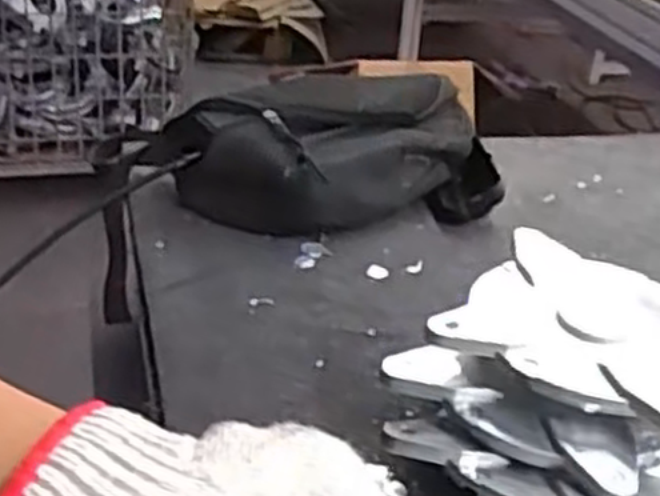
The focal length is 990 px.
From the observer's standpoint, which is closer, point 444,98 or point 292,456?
point 292,456

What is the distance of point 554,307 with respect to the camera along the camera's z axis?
53.8 cm

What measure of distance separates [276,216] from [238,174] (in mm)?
43

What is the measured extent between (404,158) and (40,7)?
145.2cm

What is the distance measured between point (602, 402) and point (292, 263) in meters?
0.29

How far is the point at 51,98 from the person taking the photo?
6.765 ft

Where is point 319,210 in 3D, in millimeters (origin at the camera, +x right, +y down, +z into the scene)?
(-8, -28, 734)

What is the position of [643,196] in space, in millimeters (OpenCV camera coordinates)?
(268, -44, 844)

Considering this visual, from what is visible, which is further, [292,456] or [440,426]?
[440,426]

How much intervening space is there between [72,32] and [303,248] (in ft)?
4.85

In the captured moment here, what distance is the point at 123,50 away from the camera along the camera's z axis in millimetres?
2085

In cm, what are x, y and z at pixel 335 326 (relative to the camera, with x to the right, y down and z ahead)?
(0.3, 5.1, 64.7)

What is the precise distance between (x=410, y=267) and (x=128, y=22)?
5.071ft

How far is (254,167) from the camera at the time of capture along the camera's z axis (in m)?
0.74

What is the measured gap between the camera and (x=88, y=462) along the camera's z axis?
0.27 meters

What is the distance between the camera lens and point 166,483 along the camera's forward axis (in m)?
0.26

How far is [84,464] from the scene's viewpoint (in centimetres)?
26.9

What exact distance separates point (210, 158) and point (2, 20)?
4.664 feet

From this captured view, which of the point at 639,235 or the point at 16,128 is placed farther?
the point at 16,128

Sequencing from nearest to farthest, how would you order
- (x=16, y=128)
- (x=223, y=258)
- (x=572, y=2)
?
(x=223, y=258) → (x=572, y=2) → (x=16, y=128)

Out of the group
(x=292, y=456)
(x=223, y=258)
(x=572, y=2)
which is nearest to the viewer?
(x=292, y=456)

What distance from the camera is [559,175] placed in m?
0.87

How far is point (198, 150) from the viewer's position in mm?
744
